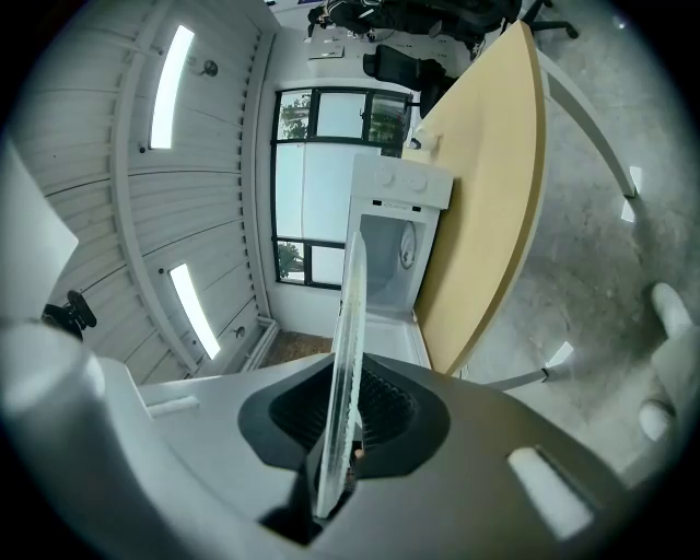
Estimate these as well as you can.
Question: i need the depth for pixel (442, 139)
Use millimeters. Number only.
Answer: 362

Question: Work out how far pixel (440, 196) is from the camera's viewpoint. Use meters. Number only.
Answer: 0.330

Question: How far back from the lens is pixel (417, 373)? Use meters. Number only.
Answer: 0.076

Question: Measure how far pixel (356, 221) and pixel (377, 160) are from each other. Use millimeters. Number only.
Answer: 151

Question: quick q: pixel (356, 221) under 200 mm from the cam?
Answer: no

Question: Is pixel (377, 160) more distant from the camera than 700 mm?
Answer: no

